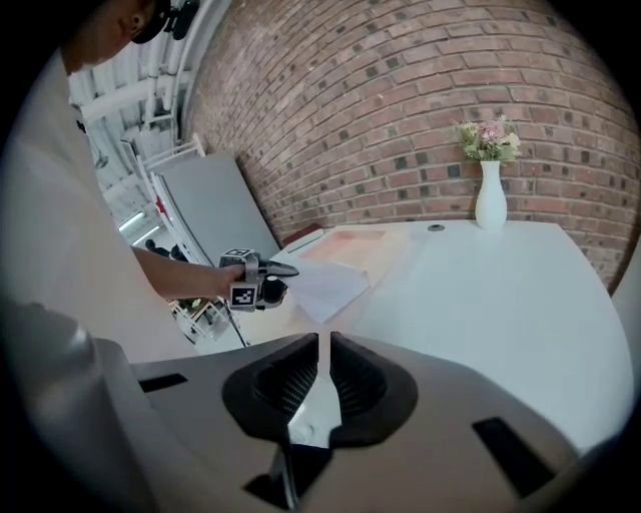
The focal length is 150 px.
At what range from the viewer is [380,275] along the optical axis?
14.55 inches

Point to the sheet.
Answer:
[326, 285]

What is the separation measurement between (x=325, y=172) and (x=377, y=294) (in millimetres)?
642

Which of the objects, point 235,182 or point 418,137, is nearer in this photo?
point 418,137

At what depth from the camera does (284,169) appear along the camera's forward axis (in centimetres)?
83.7

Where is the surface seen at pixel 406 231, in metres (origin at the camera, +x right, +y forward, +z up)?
(0.262, 0.436, 0.083)

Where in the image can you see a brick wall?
(421, 91)

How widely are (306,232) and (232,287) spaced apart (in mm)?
604

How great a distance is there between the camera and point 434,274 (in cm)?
31.4

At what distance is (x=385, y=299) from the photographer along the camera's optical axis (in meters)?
0.318

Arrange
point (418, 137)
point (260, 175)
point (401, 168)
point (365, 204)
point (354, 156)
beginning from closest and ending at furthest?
point (418, 137)
point (401, 168)
point (354, 156)
point (365, 204)
point (260, 175)

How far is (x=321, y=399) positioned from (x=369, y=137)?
790 millimetres

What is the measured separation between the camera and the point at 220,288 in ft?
0.876

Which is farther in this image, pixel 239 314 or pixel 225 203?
pixel 225 203

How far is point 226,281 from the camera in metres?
0.279

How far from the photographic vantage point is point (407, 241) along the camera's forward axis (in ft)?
1.449

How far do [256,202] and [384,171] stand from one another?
1073mm

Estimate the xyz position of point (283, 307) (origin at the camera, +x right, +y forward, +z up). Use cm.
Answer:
(-11.3, 43.4, -14.5)

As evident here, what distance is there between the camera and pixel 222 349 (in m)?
1.417
